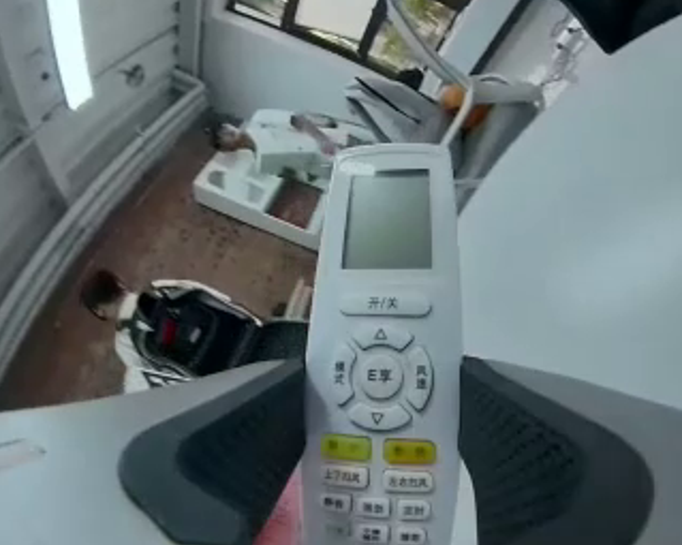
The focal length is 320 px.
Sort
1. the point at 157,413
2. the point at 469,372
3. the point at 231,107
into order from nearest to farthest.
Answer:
1. the point at 157,413
2. the point at 469,372
3. the point at 231,107

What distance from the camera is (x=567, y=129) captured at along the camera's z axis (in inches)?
7.69

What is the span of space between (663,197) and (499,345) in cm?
14.5

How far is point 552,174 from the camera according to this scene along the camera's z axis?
0.20 metres

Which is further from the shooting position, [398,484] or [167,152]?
[167,152]

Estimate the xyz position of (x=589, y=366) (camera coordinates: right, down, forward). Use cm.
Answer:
(12.6, 5.5, 14.1)

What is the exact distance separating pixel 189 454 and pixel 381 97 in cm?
99.3

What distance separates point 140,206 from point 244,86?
1.67 meters

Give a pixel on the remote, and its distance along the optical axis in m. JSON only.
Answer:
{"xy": [385, 351], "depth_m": 0.100}

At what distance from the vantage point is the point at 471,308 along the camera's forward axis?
27.1 cm

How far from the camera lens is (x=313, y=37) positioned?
2692 millimetres

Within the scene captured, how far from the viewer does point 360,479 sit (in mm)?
97

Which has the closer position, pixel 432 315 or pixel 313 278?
pixel 432 315

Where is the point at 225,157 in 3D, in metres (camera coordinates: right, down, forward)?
(-1.130, -1.066, 2.914)

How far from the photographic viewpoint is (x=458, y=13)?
6.820ft

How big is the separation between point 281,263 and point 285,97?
178.6cm

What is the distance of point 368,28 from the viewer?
8.283ft

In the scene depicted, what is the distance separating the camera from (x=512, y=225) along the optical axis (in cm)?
24.3
